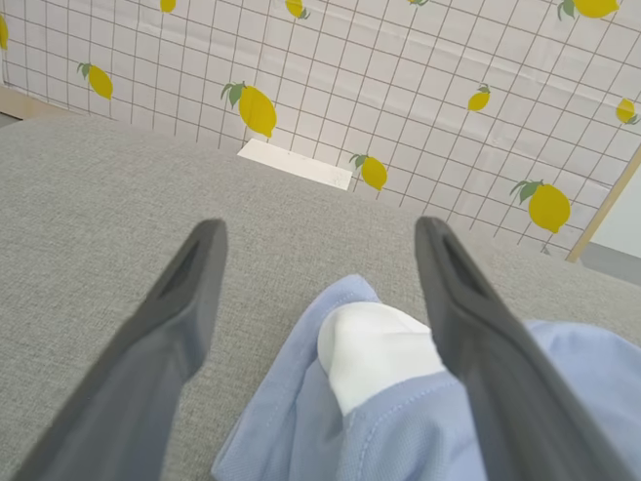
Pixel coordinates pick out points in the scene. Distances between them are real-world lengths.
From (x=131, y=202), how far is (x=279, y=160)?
602 mm

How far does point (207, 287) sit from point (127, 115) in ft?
3.296

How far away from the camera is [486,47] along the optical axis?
0.788 meters

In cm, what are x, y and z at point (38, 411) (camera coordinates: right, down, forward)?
(-12.0, 7.2, 20.1)

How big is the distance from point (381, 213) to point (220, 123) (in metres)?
0.629

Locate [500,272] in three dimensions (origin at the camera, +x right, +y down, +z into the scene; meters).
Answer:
(0.143, 0.025, 0.389)

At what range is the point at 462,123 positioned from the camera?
866 mm

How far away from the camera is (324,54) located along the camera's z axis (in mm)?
840

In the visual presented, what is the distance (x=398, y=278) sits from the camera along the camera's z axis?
339mm

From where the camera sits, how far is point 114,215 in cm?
31.9

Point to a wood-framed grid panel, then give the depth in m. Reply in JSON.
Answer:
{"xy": [361, 41], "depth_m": 0.816}

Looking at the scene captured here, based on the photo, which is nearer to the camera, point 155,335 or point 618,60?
point 155,335

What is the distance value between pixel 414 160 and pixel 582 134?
29.4 cm

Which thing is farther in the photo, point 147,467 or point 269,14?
point 269,14

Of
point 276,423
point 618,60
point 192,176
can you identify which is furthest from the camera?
point 618,60

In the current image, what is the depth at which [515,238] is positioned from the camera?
0.974m

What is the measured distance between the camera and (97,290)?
0.861ft

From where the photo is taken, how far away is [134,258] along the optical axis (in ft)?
0.950
